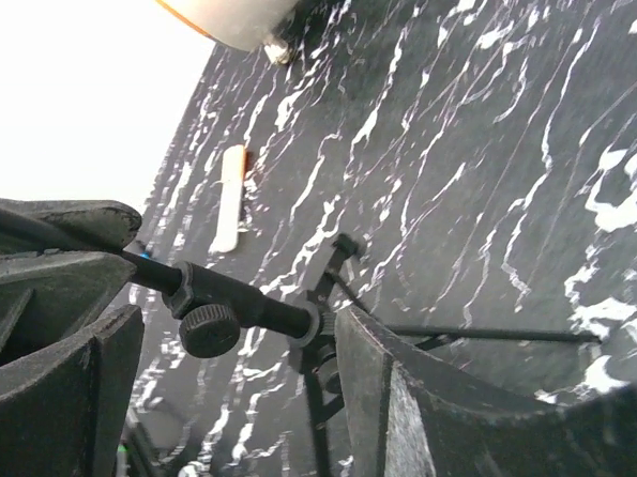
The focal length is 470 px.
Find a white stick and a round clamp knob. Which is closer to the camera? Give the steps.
White stick: at (224, 245), depth ~ 45.9 cm
Round clamp knob: at (211, 326), depth ~ 16.3 cm
Comparison: 16.3 < 45.9
Answer: round clamp knob
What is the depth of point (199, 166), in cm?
57.6
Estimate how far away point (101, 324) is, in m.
0.124
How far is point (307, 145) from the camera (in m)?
0.416
